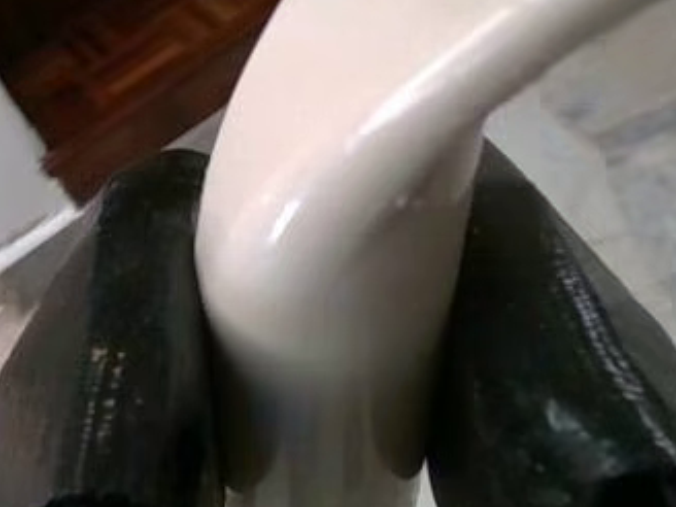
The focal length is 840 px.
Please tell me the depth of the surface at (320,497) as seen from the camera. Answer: Looks like 0.078 m.
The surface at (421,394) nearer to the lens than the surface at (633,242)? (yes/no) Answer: yes
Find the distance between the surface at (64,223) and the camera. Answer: About 1.084 m.
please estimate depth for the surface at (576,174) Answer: Roughly 1.055 m from the viewpoint.
